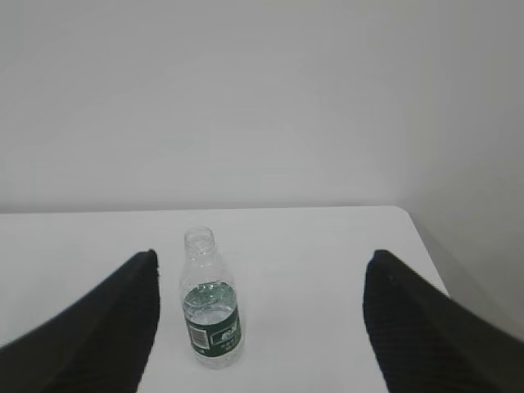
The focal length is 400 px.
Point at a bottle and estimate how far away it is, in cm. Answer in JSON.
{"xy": [208, 296], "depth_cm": 41.0}
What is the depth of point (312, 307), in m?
0.533
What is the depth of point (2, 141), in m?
0.686
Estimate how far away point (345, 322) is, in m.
0.509
